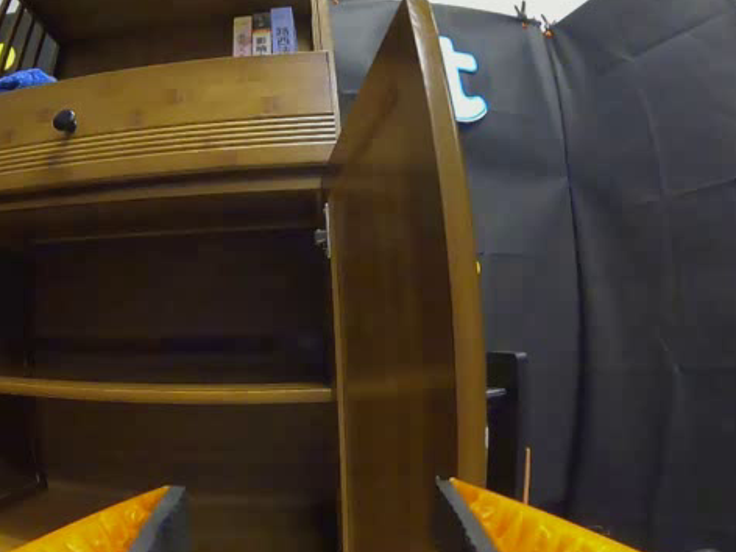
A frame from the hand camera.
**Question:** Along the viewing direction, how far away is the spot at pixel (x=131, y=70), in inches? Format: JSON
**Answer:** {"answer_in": 17.9}

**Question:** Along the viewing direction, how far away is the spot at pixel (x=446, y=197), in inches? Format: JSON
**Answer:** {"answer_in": 7.0}

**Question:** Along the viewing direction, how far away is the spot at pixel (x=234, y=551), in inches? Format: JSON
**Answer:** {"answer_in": 22.1}

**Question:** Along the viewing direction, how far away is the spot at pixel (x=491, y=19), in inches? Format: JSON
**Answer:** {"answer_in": 49.2}

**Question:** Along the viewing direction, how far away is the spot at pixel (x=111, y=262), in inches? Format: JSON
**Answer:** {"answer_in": 28.8}

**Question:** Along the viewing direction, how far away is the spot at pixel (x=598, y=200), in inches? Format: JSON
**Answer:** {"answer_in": 42.8}

